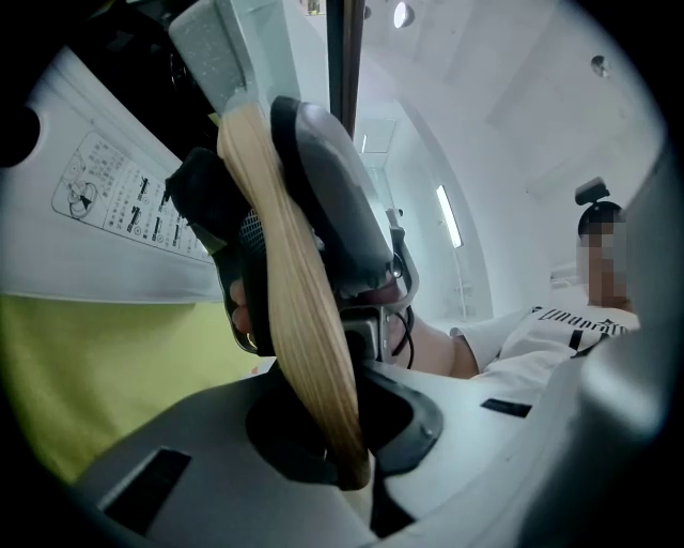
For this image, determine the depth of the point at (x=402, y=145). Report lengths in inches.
108.2 inches from the camera.
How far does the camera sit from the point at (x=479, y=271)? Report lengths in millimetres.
Roughly 1229 millimetres from the viewpoint.
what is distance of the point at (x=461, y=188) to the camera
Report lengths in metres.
1.307 metres.
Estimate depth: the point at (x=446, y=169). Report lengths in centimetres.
Roughly 141.2 centimetres.
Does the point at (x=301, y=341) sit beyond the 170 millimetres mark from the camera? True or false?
false
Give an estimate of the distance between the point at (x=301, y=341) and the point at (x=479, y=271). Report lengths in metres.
Best guess: 1.734 metres.
